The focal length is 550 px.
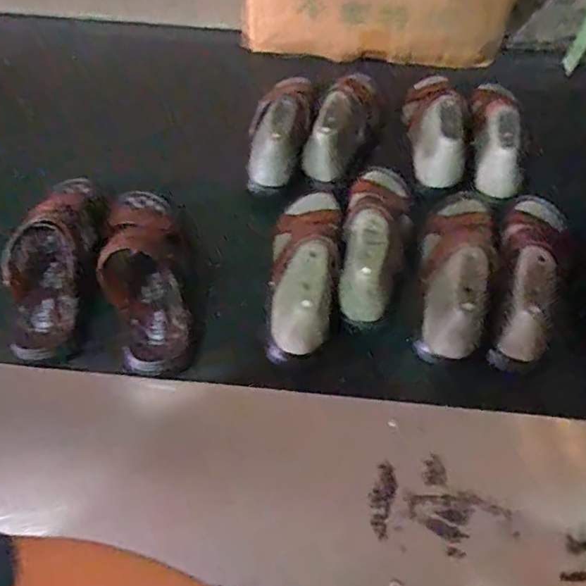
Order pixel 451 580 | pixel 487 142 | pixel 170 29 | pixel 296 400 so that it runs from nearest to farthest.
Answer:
pixel 451 580
pixel 296 400
pixel 487 142
pixel 170 29

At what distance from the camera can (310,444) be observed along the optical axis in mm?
644

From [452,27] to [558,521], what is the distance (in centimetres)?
85.5

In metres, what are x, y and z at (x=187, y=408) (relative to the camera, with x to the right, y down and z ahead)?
(-0.126, 0.139, 0.665)

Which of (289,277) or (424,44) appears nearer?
(289,277)

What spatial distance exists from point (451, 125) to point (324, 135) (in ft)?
0.658

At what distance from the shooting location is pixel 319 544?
0.596 m

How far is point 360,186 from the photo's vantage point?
0.835 metres

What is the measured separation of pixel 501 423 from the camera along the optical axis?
2.120 ft

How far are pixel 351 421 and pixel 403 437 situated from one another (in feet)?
0.207

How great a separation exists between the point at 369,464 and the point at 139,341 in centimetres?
32.6

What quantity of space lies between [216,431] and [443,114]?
587 millimetres

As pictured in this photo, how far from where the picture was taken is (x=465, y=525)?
0.596m

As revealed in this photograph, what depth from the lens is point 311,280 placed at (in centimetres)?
67.0

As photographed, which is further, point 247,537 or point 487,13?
point 487,13

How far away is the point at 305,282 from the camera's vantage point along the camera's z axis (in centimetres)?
67.6

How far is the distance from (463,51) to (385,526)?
35.03 inches

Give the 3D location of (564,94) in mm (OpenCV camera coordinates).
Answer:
(545, -399, 1076)

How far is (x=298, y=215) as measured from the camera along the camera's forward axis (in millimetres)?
798

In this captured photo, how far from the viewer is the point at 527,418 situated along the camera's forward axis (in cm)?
65.4

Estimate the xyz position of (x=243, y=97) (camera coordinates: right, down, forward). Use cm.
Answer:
(-11.3, -44.4, 123.2)

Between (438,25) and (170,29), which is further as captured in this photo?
(170,29)

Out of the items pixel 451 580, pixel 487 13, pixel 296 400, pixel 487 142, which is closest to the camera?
pixel 451 580
